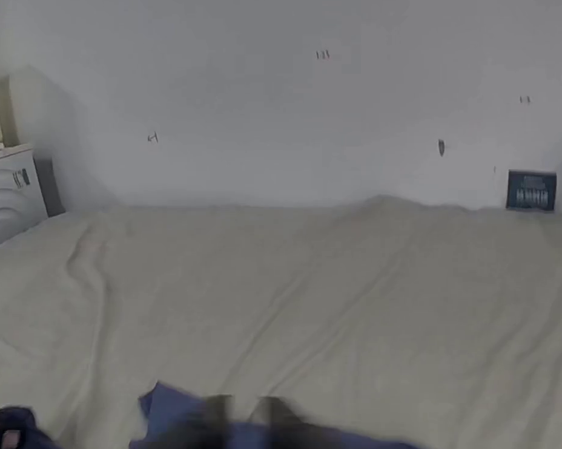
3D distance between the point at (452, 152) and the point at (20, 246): 1384 millimetres
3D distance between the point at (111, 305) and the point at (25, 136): 1432 millimetres
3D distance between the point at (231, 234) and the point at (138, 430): 576 millimetres
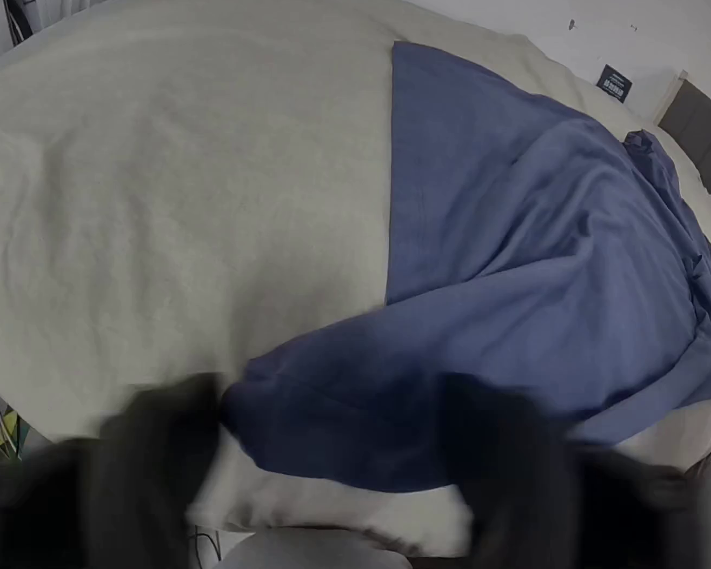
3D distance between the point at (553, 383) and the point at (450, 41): 556 millimetres
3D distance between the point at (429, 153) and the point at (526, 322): 135 millimetres
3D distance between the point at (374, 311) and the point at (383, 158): 109 millimetres
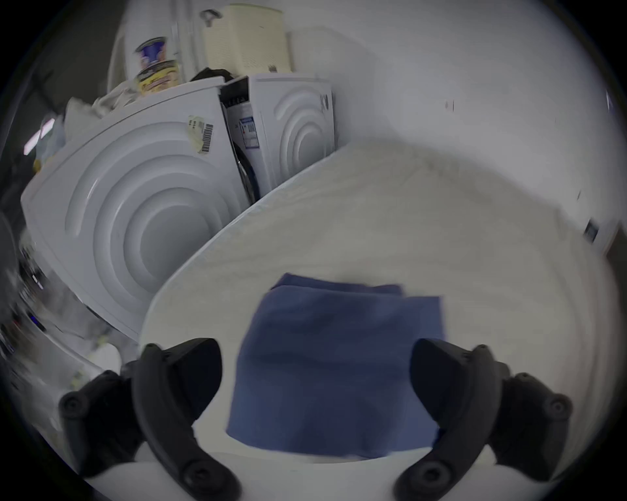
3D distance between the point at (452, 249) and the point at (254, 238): 379 millimetres
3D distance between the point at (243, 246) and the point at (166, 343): 217 millimetres
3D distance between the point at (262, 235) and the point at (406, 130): 963 millimetres
